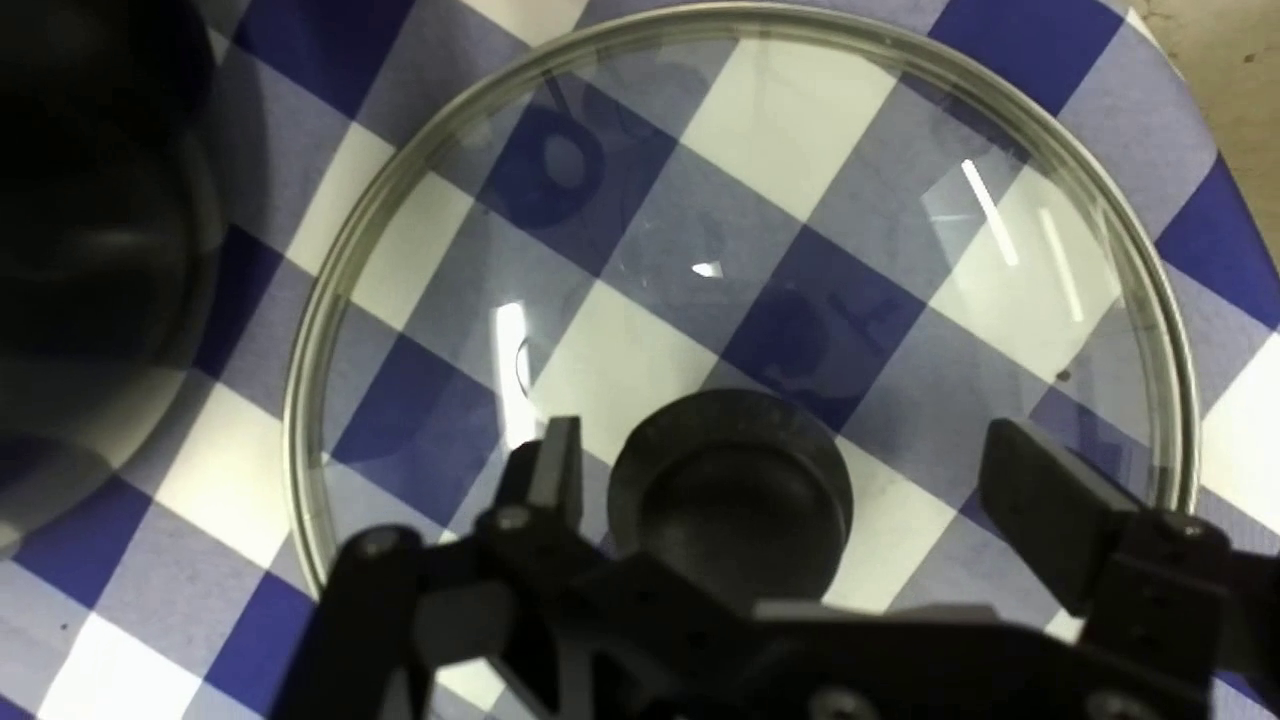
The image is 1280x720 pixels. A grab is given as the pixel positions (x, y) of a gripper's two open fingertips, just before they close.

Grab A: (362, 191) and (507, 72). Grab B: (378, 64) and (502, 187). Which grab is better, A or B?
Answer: B

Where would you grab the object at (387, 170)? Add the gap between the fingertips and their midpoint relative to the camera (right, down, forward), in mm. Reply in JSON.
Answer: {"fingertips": [[406, 89], [468, 167]], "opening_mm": 26, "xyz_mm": [-56, -64, 202]}

